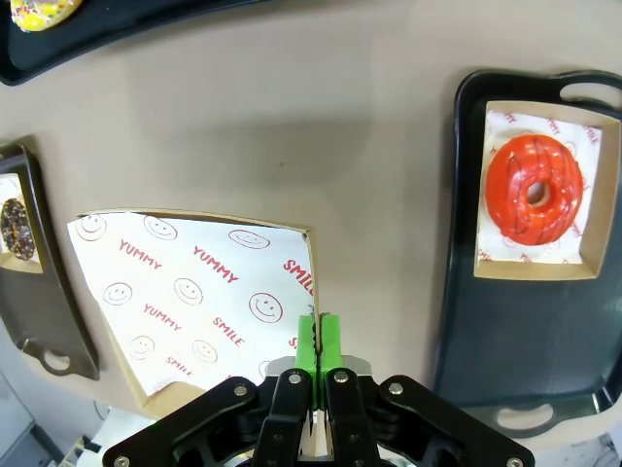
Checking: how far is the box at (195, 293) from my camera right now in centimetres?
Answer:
about 16 centimetres
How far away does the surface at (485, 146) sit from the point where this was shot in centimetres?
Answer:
about 24 centimetres
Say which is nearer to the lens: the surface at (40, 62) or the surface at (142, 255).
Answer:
the surface at (142, 255)
